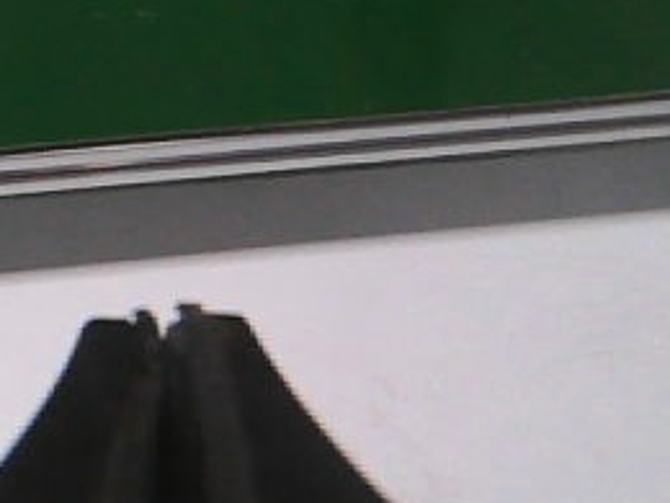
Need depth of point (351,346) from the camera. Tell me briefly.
I'd estimate 37.4 cm.
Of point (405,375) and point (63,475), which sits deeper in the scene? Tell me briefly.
Point (405,375) is more distant.
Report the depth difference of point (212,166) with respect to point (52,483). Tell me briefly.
Approximately 23.7 cm.
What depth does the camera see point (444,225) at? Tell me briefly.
Maybe 39.7 cm.
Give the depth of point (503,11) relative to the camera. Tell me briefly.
34.8 cm from the camera.
